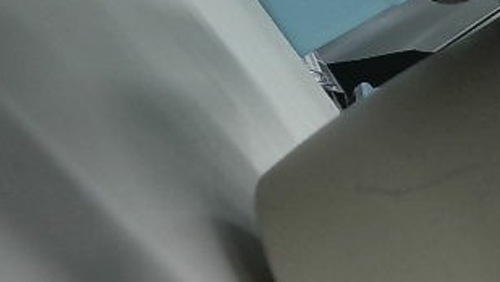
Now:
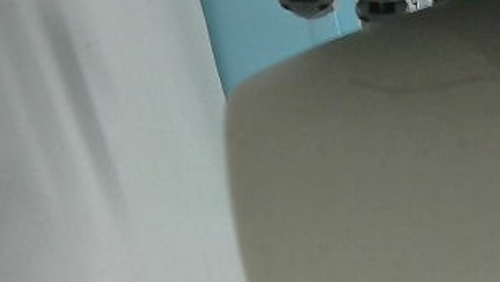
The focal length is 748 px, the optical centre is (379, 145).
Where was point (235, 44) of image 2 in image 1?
out of view
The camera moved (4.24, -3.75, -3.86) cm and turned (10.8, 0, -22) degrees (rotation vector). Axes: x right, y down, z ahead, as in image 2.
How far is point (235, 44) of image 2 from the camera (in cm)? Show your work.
Same point in image 1: out of view, so can't triangulate
Depth by eye ≈ 51.2 cm
